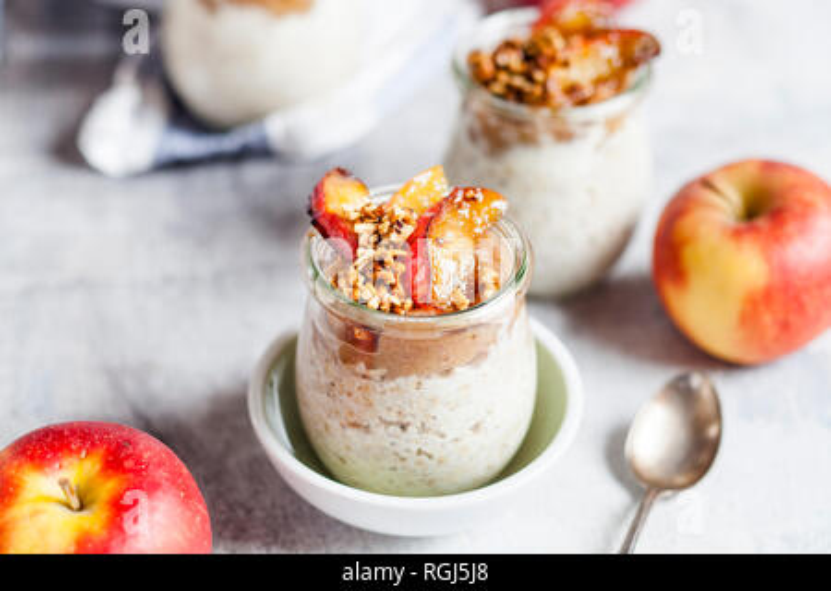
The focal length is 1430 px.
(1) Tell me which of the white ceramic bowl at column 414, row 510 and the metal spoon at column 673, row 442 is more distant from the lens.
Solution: metal spoon
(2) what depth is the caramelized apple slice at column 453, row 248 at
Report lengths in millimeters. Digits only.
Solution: 449
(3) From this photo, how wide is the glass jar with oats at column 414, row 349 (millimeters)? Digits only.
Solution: 76
